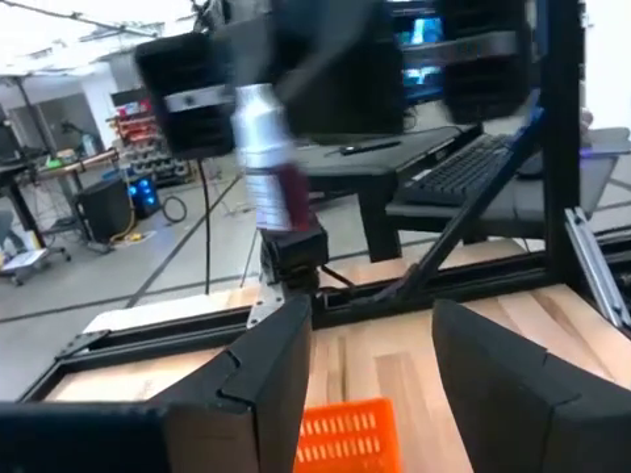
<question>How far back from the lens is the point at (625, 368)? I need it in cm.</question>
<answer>40.4 cm.</answer>
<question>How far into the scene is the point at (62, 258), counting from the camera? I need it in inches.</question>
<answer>163.0 in.</answer>
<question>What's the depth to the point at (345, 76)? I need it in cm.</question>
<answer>16.7 cm.</answer>
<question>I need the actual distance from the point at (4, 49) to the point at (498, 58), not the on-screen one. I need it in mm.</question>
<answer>5251 mm.</answer>
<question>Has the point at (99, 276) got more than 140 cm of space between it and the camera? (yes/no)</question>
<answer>Yes.</answer>
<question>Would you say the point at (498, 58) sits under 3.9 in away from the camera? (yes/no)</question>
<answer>No.</answer>
